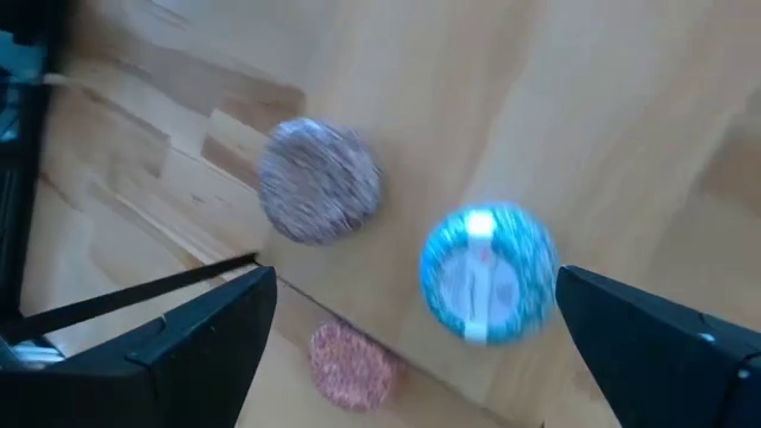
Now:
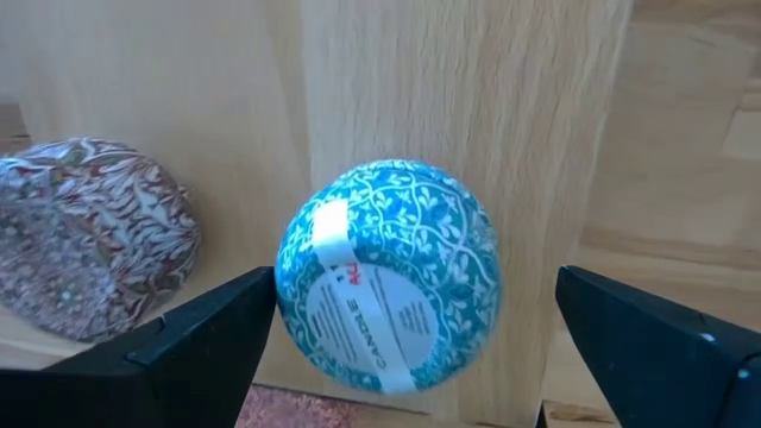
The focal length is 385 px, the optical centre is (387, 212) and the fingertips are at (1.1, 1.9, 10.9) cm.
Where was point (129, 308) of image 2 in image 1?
[338, 229]
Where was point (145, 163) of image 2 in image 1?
[374, 154]
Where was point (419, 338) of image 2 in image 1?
[502, 307]
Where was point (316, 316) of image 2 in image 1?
[448, 273]
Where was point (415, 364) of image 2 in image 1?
[492, 323]
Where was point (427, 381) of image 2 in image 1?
[494, 338]
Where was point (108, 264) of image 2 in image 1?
[344, 201]
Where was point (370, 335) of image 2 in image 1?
[474, 296]
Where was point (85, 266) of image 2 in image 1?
[330, 197]
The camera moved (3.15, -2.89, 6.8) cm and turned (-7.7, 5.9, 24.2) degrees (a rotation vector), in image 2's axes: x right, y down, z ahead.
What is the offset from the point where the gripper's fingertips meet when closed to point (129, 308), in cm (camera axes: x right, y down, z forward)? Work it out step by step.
Same point in image 1: (338, 229)
Lens distortion: small
Without the rotation = (338, 229) rotated by (7.7, -5.9, -24.2) degrees = (299, 206)
Disparity in x = 299 - 129 = 170 px
Pixels from centre = 299 - 387 = -88 px
Depth = (focal length * move right - pixels from centre * move ahead) / disparity = (385 * 3.15 - (-88) * 6.8) / 170 = (1212.75 - (-598.4)) / 170 = 1811.15 / 170 = 10.7 cm
Right of the camera = (x - centre x) * depth / focal length = (129 - 387) * 10.7 / 385 = -7.2 cm
Down from the camera = (y - centre y) * depth / focal length = (308 - 212) * 10.7 / 385 = 2.7 cm
From the fingertips = (right, down, depth) - fingertips = (-7.2, 2.7, 10.7) - (1.1, 1.9, 10.9) = (-8.3, 0.8, -0.2) cm
Between the fingers? no
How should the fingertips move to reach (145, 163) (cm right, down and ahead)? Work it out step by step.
Same point in image 1: (374, 154)
Lens distortion: small
Without the rotation = (374, 154) rotated by (7.7, -5.9, -24.2) degrees = (299, 120)
Disparity in x = 299 - 145 = 154 px
Pixels from centre = 299 - 387 = -88 px
Depth = (focal length * move right - pixels from centre * move ahead) / disparity = (385 * 3.15 - (-88) * 6.8) / 154 = (1212.75 - (-598.4)) / 154 = 1811.15 / 154 = 11.8 cm
Right of the camera = (x - centre x) * depth / focal length = (145 - 387) * 11.8 / 385 = -7.4 cm
Down from the camera = (y - centre y) * depth / focal length = (163 - 212) * 11.8 / 385 = -1.5 cm
From the fingertips = (right, down, depth) - fingertips = (-7.4, -1.5, 11.8) - (1.1, 1.9, 10.9) = (-8.5, -3.4, 0.9) cm
Between the fingers? no
